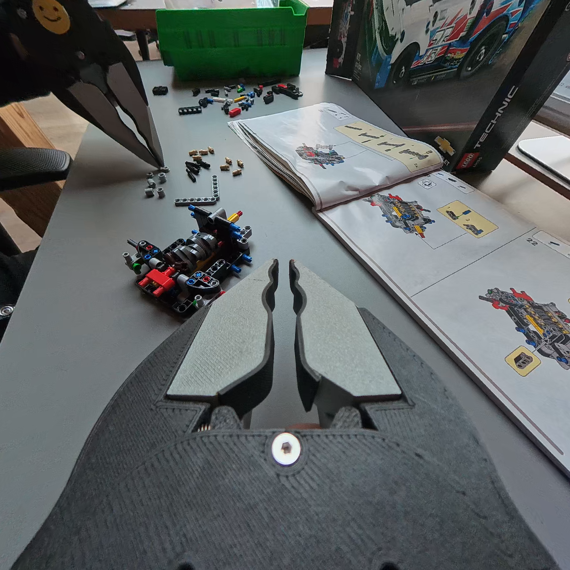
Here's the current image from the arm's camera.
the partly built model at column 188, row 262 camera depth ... 7.5 in
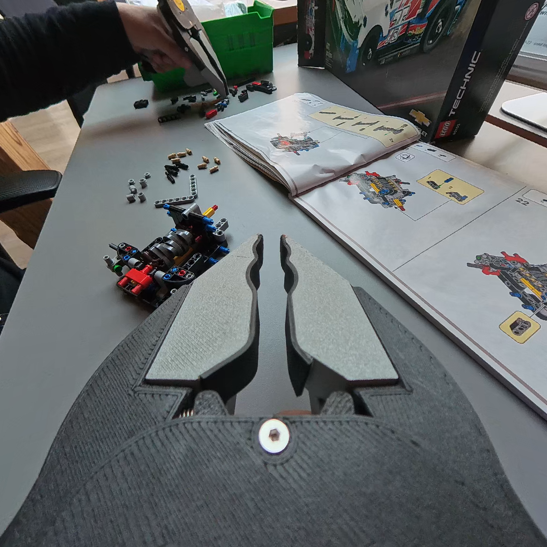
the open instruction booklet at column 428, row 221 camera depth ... 9.1 in
